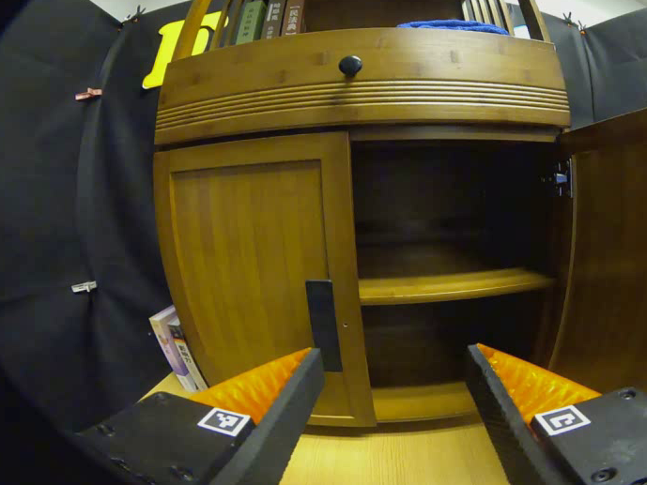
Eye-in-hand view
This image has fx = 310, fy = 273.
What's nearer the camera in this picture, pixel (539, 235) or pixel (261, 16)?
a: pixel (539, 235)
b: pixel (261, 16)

a

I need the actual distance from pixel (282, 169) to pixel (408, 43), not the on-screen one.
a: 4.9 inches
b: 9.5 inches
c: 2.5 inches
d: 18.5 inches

b

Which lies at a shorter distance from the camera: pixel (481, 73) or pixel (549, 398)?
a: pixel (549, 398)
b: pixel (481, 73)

a

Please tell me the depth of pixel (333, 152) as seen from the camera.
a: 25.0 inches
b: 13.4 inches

b

